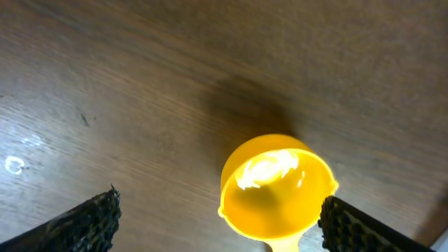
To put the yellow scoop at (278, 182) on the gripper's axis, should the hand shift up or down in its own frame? Down.
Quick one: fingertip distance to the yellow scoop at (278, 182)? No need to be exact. Approx. 7 cm.
